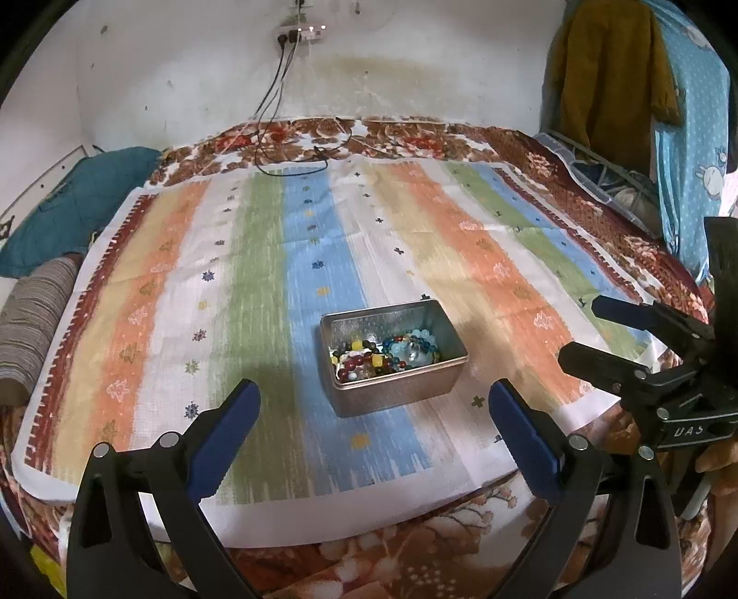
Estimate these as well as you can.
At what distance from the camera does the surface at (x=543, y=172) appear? about 36.5 in
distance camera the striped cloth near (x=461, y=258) about 19.3 in
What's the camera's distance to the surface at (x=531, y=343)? about 14.6 in
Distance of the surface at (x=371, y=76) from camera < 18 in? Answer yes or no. no
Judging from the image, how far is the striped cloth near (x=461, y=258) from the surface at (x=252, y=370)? about 15.3 in
